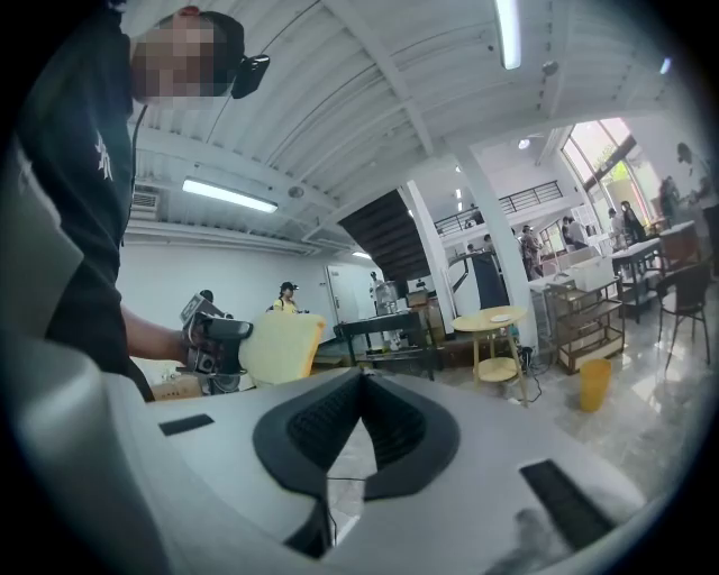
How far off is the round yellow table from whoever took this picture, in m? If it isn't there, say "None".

0.91 m

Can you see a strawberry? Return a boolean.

false

